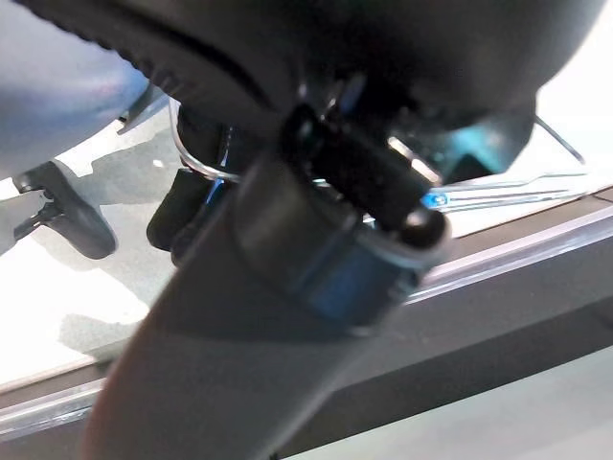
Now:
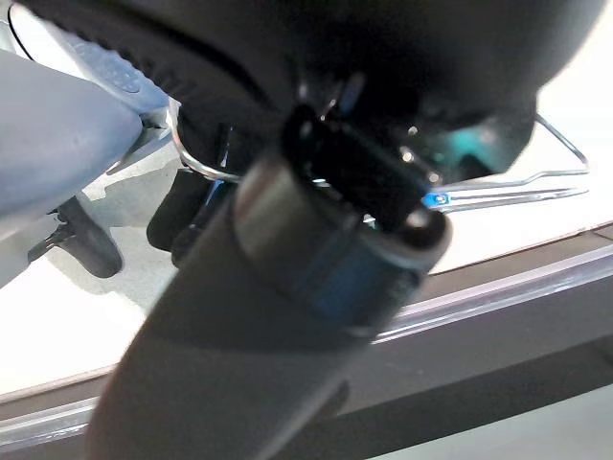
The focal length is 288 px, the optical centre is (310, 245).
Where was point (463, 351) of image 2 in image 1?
[467, 317]
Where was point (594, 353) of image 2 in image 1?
[595, 315]
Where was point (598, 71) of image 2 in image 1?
[600, 28]
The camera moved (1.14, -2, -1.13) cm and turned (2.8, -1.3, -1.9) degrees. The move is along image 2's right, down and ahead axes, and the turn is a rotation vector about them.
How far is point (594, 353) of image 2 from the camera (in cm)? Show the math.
In image 1: (595, 315)
Lens distortion: small
Corrected for the turn = (595, 315) rotated by (-2.8, 1.3, 1.9) degrees = (610, 342)
Shift in x = 610 - 594 = 16 px
Pixels from centre = 610 - 310 = 300 px
Depth = (focal length * move right - pixels from centre * move ahead) / shift = (288 * 1.14 - 300 * (-1.13)) / 16 = (328.32 - (-339)) / 16 = 667.32 / 16 = 41.7 cm
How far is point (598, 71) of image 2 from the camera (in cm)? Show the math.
In image 1: (600, 28)
Lens distortion: too large to triangulate
Depth ≈ 39.4 cm
